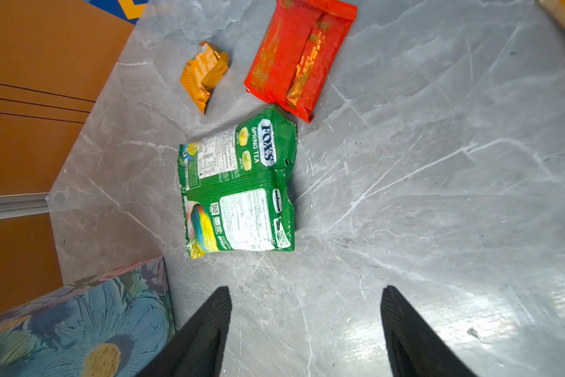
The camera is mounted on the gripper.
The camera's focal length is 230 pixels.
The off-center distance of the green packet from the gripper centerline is 0.07 m to the left.
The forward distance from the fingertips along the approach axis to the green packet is 0.15 m.
